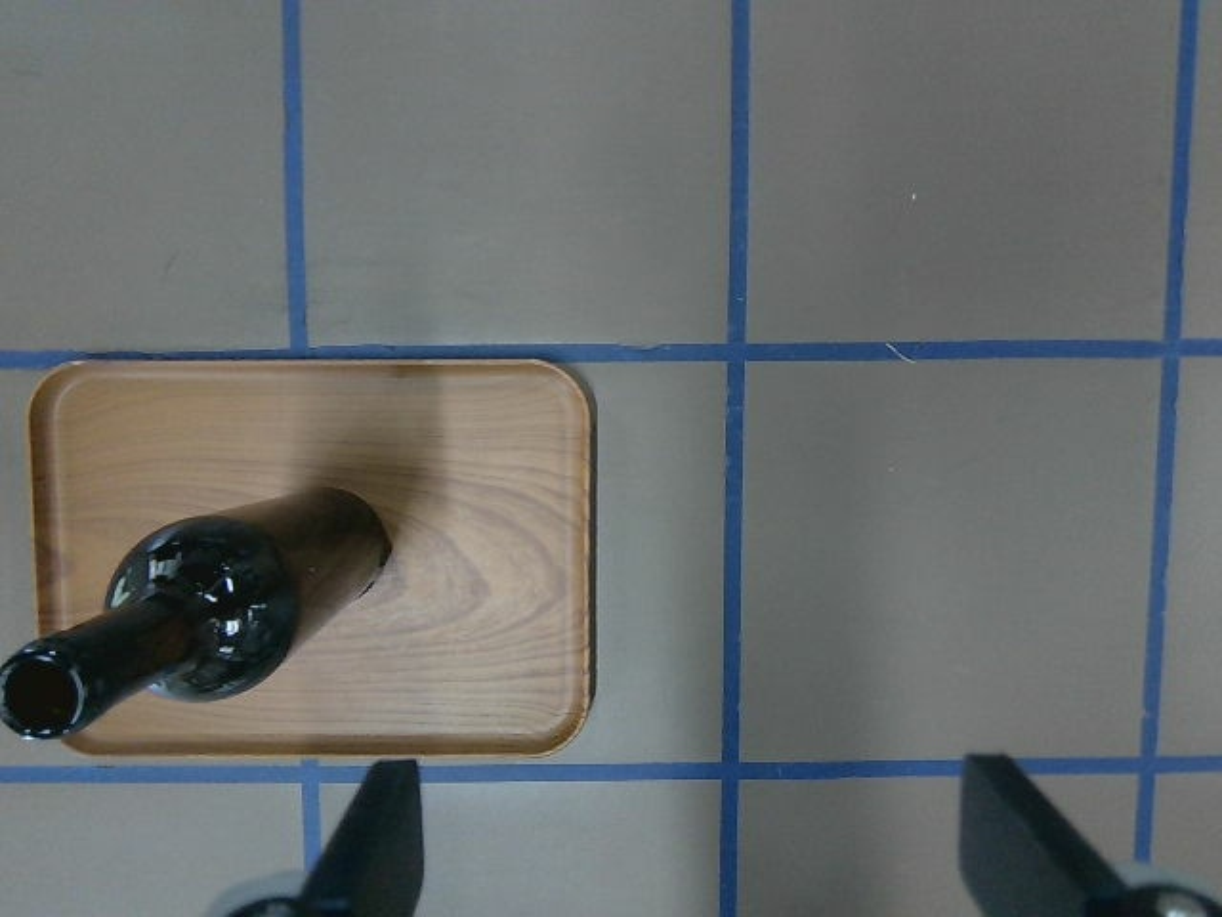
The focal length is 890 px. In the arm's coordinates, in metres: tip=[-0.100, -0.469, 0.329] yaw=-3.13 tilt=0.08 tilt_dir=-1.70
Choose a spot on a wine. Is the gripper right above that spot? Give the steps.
Wine: pixel (201, 606)
Where the gripper would land: (637, 541)
Offset right in the picture ≈ -0.163 m
Offset up in the picture ≈ 0.003 m
Picture right, in the arm's axes = (cos(yaw), sin(yaw)) = (cos(-3.13), sin(-3.13)) = (-1.000, -0.012)
Picture up, in the arm's axes = (-sin(yaw), cos(yaw)) = (0.012, -1.000)
Move = offset right × picture right + offset up × picture up = -0.163 × (-1.000, -0.012) + 0.003 × (0.012, -1.000) = (0.163, -0.001) m
Goal = tip + move = (-0.100, -0.469) + (0.163, -0.001) = (0.063, -0.470) m
Distance to move = √(0.163² + (-0.001)²) = 0.163 m
Lined up (within 0.02 m)? 0.163 ≥ 0.02, so no
